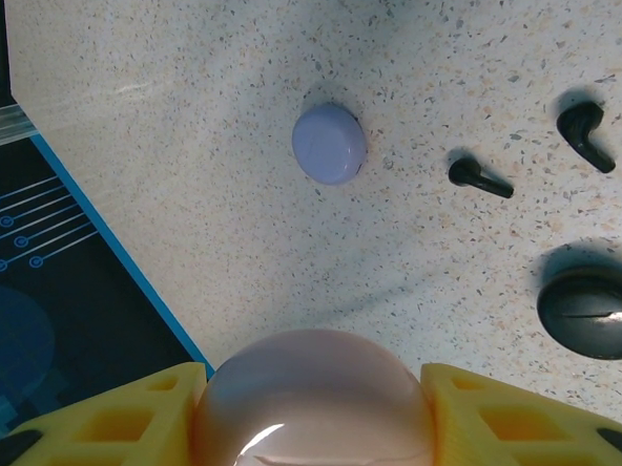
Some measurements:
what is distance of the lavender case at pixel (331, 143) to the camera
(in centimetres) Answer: Around 24.0 cm
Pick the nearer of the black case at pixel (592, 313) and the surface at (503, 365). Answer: The black case at pixel (592, 313)
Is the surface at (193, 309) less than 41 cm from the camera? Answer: No
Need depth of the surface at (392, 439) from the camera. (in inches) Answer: Around 2.9 in
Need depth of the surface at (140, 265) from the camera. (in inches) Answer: Around 23.1 in
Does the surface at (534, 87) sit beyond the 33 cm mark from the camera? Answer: No
